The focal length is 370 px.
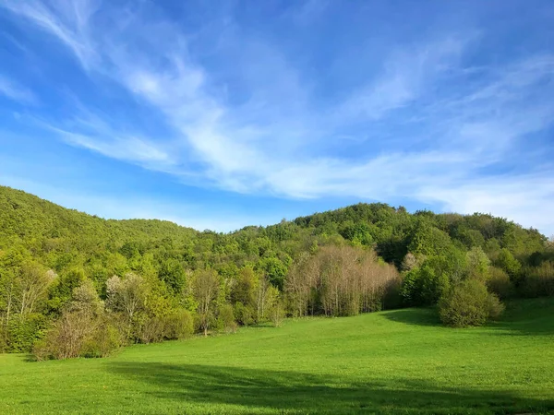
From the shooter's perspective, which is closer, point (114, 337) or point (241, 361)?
point (241, 361)

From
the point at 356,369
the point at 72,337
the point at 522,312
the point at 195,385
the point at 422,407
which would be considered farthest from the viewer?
the point at 522,312

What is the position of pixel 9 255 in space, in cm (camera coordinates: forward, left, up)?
(6738, 4878, -885)

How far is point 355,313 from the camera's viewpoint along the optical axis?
77812 millimetres

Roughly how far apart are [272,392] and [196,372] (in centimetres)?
1043

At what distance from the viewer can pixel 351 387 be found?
18.0m

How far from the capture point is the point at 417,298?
7819cm

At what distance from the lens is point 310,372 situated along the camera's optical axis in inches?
944

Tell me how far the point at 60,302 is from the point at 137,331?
15.3 metres

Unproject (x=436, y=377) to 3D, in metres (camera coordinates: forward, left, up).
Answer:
(19.78, -8.53, -9.13)

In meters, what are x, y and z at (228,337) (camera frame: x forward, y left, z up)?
(61.47, 8.07, -21.60)

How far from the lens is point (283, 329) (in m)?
63.7

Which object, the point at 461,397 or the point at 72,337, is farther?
the point at 72,337

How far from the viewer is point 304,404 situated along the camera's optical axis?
1390 centimetres

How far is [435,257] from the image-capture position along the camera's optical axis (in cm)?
7812

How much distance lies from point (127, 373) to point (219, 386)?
9.50 m

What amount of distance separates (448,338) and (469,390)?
30.7 metres

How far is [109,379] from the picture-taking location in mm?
23500

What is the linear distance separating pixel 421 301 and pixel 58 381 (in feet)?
232

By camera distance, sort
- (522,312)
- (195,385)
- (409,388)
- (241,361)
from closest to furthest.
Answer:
(409,388) → (195,385) → (241,361) → (522,312)

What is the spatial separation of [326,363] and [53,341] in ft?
105

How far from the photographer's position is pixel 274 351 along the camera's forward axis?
4194 cm

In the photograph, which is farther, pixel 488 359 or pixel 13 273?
pixel 13 273
